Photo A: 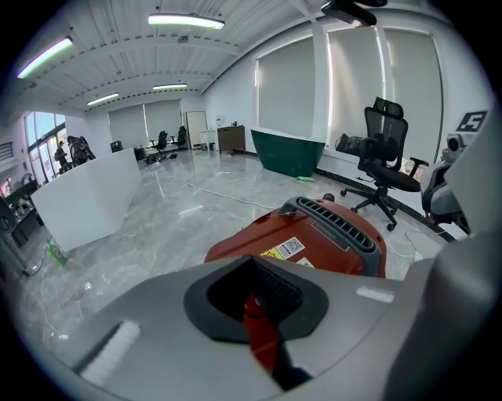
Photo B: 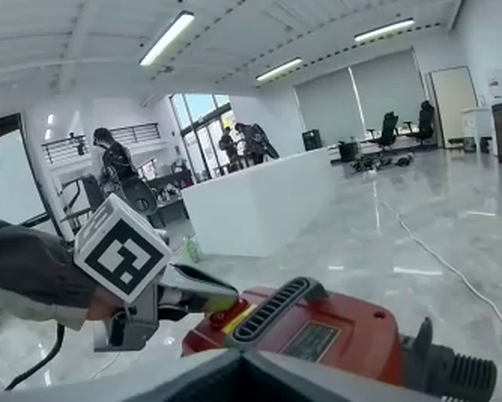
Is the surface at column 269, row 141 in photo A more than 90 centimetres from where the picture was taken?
Yep

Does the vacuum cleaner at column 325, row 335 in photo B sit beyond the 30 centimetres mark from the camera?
Nope

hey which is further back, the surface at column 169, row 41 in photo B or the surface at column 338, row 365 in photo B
The surface at column 169, row 41 in photo B

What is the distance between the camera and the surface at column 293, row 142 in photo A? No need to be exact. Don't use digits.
One hundred thirty-six centimetres

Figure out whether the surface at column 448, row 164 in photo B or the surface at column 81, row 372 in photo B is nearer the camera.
The surface at column 81, row 372 in photo B

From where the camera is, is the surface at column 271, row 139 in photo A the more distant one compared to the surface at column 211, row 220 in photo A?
Yep

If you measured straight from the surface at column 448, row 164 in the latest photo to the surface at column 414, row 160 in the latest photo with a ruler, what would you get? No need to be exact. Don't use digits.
One hundred eight centimetres

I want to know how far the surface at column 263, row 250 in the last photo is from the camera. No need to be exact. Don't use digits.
One hundred forty-six centimetres

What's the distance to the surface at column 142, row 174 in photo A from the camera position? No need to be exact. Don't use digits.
One hundred ninety-two centimetres

